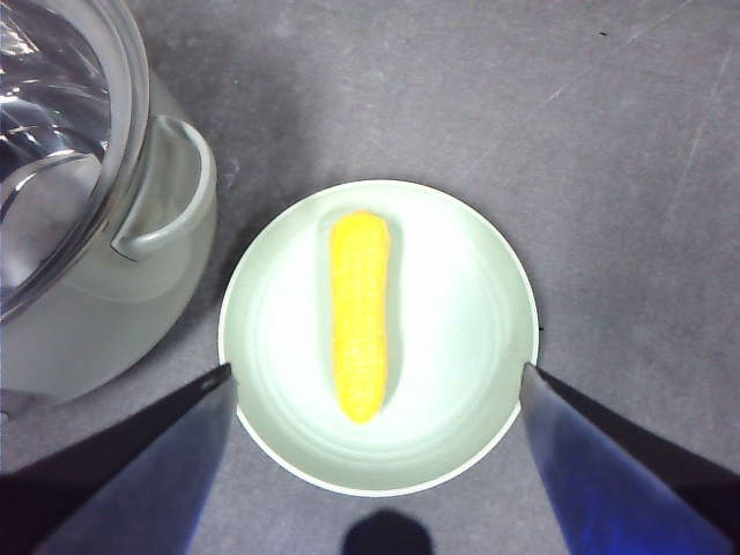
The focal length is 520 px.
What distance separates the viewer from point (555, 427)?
0.362 ft

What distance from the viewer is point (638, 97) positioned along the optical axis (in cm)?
39.7

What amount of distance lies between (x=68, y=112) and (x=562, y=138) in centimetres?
35.0

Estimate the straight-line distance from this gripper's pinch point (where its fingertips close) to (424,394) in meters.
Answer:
0.211

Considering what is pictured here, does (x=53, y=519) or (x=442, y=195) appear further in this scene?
(x=442, y=195)

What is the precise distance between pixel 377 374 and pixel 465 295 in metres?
0.086

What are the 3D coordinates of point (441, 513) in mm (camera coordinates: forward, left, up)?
(320, -38, -146)

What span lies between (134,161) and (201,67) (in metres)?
0.210

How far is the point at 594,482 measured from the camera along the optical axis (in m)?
0.097

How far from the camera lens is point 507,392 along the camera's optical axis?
12.67 inches

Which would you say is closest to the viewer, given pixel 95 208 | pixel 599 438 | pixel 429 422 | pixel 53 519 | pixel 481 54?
pixel 53 519

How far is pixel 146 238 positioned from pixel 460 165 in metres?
0.230

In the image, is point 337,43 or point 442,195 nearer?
point 442,195

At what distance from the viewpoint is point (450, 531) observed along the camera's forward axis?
0.317m

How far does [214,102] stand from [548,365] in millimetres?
319

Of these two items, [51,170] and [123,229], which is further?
[51,170]

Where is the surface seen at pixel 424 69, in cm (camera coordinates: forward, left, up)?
(41.4, -3.6, 16.3)

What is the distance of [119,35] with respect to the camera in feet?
0.861

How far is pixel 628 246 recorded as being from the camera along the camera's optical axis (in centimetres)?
36.3

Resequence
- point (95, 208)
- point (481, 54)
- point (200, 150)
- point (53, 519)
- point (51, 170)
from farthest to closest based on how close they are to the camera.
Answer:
point (481, 54), point (51, 170), point (200, 150), point (95, 208), point (53, 519)

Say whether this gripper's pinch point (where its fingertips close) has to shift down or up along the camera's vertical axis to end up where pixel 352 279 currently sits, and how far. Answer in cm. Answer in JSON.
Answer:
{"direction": "up", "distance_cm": 2.4}

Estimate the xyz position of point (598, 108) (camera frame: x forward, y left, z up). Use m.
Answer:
(0.396, -0.165, 0.127)

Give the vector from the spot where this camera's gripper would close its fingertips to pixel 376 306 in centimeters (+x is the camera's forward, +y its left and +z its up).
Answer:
(18.8, 0.2, 0.7)

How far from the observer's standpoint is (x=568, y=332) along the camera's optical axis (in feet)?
1.142

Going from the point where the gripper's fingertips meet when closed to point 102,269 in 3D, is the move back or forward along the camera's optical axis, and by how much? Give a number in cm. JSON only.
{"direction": "forward", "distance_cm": 11.5}

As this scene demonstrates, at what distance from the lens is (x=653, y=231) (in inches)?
14.37

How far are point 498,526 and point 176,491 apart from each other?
268 millimetres
